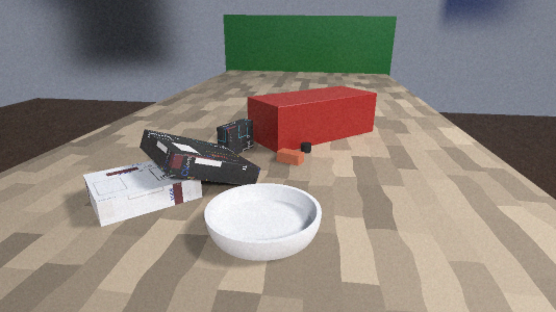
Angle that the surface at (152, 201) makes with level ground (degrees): 90
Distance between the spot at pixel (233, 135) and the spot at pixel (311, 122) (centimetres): 12
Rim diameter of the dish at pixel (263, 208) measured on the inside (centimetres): 10
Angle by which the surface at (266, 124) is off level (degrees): 90
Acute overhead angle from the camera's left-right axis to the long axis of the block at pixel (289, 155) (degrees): 31
